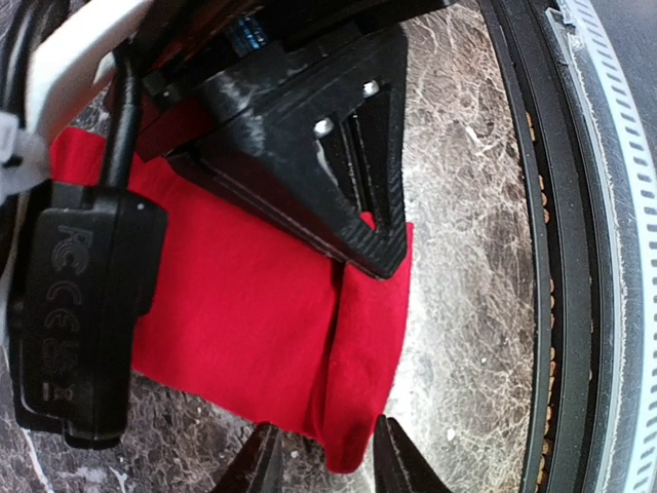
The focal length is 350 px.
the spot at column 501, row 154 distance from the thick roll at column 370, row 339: 109 millimeters.
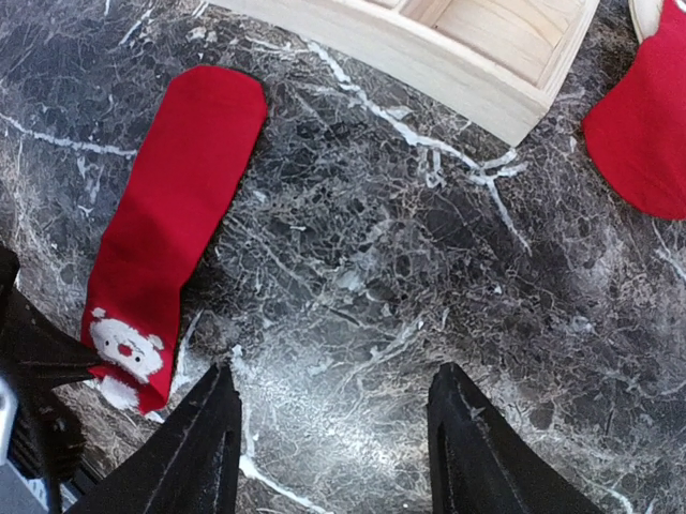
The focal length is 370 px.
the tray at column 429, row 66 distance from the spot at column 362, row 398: 173 millimeters.
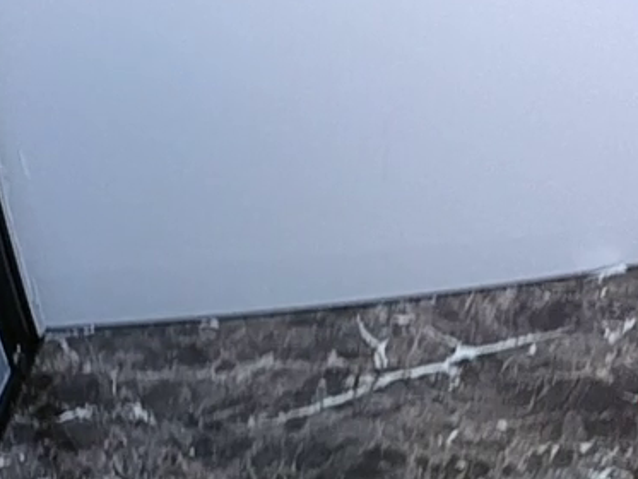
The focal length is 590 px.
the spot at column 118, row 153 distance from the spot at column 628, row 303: 483 millimeters.
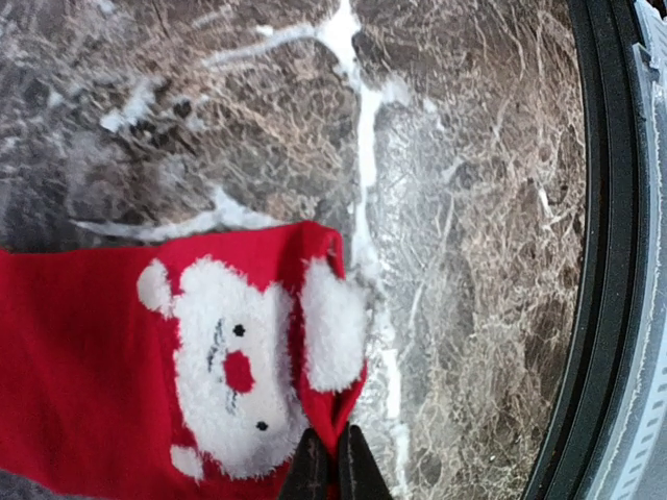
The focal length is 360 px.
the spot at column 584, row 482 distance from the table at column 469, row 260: 151 millimeters.
